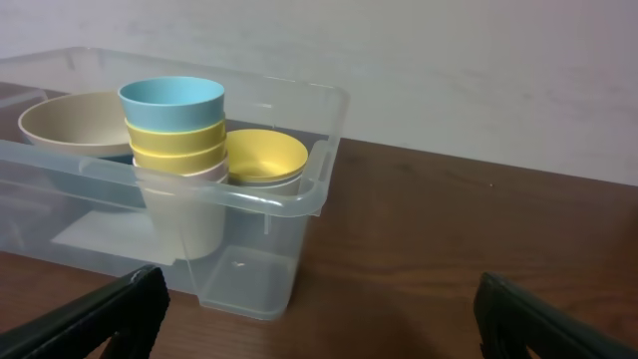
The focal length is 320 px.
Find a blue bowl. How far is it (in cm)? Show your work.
Location: (177, 114)
Endpoints: (122, 104), (222, 104)
Size in the image = 222 - 122 = 100 px
Real size ≈ 6.6 cm
Distance from the camera = focal length × real size / size in the image = 320 × 6.6 / 100 = 21.1 cm
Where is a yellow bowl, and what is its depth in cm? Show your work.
Location: (164, 143)
Endpoints: (130, 137), (223, 137)
Size in the image = 223 - 130 = 93 px
Real size ≈ 6.5 cm
Distance from the camera = focal length × real size / size in the image = 320 × 6.5 / 93 = 22.4 cm
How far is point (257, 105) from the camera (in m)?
0.440
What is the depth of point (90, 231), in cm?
30.2
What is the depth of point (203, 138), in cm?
23.7
